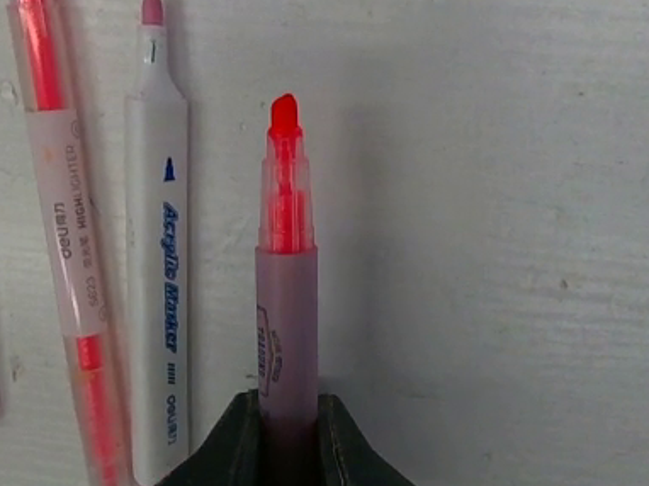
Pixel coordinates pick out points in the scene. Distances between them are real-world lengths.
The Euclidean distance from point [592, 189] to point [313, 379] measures 6.4 cm.
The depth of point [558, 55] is 12.5 cm.
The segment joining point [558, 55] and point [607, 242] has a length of 3.7 cm.
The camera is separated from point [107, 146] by 13.8 cm.
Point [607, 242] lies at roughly 13.2 cm from the camera.
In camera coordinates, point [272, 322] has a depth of 11.6 cm.
